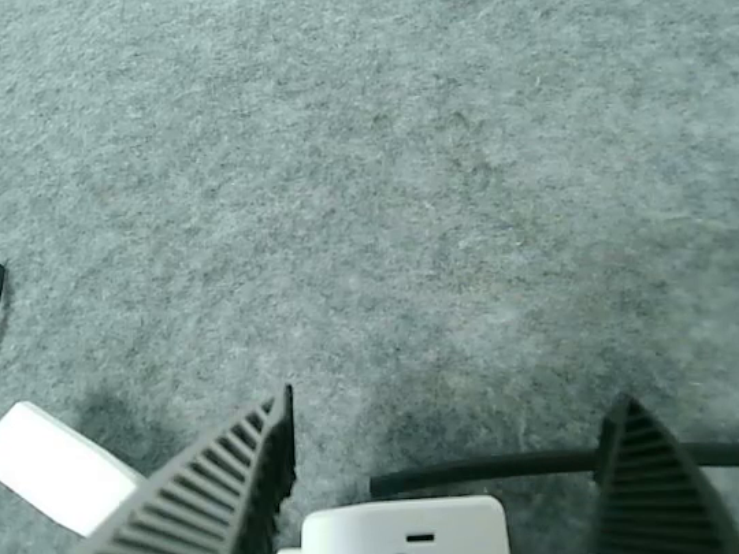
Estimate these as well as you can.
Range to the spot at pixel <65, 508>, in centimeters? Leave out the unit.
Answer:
16.4
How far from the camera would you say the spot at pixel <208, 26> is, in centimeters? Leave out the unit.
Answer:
30.6
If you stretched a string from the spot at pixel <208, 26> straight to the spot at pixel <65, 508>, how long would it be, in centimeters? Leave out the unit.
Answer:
23.3
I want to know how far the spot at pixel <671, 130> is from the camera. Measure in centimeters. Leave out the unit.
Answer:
21.3
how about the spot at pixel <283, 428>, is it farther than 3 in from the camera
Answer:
yes
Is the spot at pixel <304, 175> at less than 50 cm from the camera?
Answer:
yes
